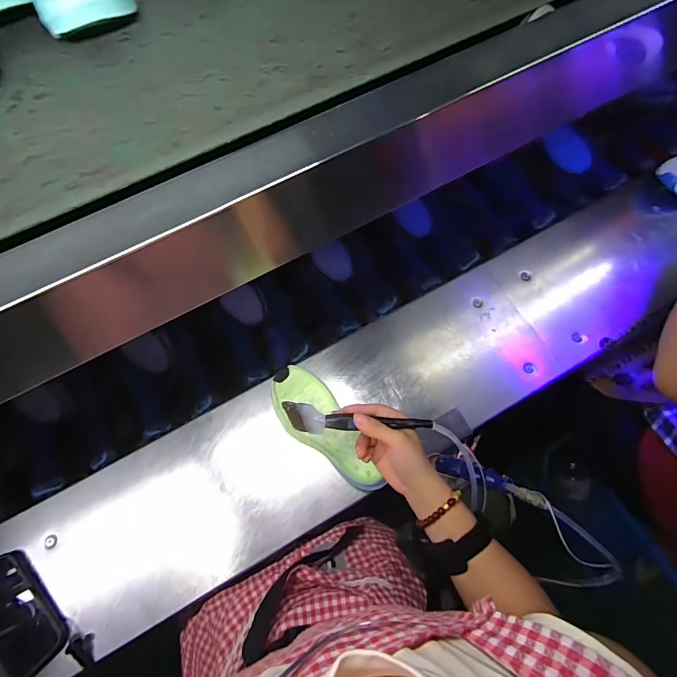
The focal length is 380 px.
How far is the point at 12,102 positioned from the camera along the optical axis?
297 mm

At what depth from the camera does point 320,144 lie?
0.902 ft

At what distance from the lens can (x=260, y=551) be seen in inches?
22.50

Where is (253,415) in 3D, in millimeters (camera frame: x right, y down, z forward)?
(-140, 127, 631)

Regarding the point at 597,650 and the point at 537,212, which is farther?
the point at 537,212

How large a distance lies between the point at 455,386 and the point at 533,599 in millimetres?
320

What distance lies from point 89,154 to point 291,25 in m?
0.198

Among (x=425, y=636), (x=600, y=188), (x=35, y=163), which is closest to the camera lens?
(x=425, y=636)

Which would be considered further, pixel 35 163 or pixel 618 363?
pixel 618 363

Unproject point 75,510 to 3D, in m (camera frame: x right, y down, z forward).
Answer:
(-0.417, 0.273, 0.606)

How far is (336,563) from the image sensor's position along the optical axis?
556 mm

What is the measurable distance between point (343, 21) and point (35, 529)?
786mm

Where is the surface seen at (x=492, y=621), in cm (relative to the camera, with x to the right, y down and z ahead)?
(9.7, 17.9, 24.1)

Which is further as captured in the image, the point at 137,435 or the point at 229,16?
the point at 137,435

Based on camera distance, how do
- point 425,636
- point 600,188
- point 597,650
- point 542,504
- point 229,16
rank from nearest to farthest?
point 597,650 → point 425,636 → point 229,16 → point 542,504 → point 600,188

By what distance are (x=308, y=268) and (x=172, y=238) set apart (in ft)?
0.893

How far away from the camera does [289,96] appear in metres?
0.295

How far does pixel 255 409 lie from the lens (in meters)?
0.637

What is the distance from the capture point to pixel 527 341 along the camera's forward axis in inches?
26.19

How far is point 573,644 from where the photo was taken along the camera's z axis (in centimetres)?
20.3

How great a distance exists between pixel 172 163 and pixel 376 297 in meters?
0.529

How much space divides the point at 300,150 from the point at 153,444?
545 millimetres

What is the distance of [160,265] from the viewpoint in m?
0.583
